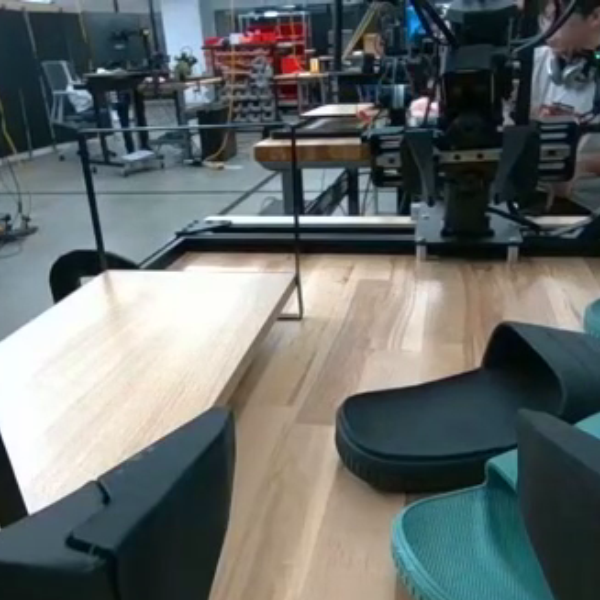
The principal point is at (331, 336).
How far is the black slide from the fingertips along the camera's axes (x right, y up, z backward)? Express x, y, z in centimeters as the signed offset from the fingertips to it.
(10.9, -2.0, -28.4)
